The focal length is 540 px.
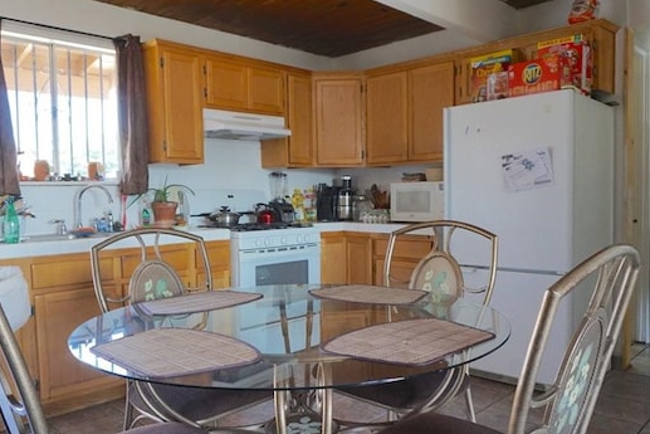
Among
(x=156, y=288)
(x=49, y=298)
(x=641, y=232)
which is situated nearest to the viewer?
(x=156, y=288)

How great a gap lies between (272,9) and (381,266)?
1982 mm

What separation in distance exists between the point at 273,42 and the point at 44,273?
2.72 meters

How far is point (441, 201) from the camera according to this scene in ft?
12.7

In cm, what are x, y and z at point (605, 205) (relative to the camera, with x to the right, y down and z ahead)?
(172, -7, 341)

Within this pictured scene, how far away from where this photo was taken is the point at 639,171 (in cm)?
401

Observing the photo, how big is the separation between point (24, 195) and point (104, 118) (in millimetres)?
783

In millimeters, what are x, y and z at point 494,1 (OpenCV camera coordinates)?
(1141, -1450, 3735)

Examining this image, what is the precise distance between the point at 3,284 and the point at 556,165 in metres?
2.82

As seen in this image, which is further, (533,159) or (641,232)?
(641,232)

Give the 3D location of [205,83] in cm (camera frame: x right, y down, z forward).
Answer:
(-82, -91, 367)

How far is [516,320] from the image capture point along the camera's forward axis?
123 inches

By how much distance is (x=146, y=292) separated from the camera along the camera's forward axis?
2.17 meters

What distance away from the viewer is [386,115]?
14.0ft

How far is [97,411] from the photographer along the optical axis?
275cm

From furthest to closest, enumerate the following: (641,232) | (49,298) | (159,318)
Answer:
(641,232) → (49,298) → (159,318)

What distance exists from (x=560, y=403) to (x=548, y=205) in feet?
6.71

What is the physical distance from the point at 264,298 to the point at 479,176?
174cm

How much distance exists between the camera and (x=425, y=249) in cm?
372

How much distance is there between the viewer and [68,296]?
8.95 ft

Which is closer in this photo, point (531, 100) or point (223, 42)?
point (531, 100)

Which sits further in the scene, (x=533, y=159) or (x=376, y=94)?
(x=376, y=94)

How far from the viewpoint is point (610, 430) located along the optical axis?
2.55 meters
